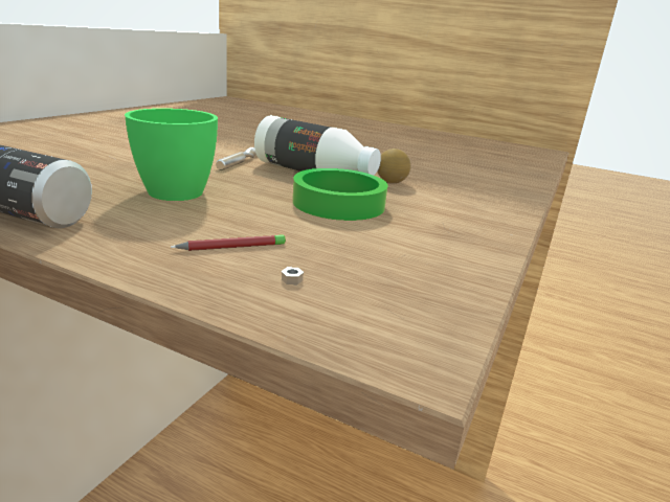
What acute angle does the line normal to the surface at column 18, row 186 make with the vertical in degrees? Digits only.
69

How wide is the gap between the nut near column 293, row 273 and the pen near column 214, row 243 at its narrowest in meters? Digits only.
0.051

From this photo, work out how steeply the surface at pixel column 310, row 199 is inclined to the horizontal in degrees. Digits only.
90

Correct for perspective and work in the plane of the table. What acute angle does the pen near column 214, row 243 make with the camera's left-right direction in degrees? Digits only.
21

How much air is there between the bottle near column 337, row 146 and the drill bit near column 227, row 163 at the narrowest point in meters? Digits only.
0.016

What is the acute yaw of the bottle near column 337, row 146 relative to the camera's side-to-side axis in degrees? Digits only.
31

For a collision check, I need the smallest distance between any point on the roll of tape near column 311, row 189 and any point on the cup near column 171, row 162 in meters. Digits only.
0.078

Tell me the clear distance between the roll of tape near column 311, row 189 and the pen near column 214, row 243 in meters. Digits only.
0.070

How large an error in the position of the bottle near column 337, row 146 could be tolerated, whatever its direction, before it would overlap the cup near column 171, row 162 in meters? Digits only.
0.098

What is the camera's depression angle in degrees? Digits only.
24

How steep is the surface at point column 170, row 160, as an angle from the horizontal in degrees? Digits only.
80

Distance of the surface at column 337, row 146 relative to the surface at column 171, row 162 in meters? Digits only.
0.185

